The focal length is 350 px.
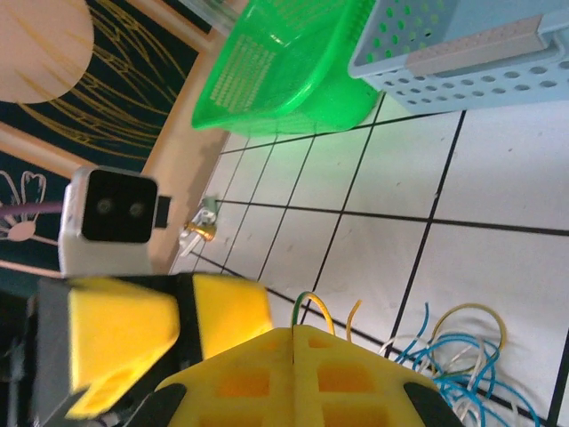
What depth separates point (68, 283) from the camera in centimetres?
13.6

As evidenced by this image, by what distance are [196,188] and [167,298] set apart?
656mm

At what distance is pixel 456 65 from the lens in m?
0.210

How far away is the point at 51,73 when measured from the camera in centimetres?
60.9

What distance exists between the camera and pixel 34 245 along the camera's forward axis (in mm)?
614

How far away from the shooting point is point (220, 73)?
0.605m

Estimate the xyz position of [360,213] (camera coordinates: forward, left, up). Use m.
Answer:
(0.331, -0.072, 0.003)

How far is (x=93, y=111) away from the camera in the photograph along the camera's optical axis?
649 millimetres

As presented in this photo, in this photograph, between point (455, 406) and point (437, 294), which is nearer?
point (455, 406)

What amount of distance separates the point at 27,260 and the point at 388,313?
632 millimetres

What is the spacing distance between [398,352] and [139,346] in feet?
0.617

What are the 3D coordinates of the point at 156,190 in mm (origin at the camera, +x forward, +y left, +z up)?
(211, 77, 16)

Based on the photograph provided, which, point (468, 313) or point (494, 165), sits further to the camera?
point (494, 165)

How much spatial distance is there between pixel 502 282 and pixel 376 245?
0.346 feet

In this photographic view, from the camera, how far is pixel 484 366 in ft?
0.660

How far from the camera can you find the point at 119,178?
0.635ft

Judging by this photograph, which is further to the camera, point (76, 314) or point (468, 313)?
point (468, 313)

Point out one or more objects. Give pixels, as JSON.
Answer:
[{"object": "yellow cable", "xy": [318, 302]}]
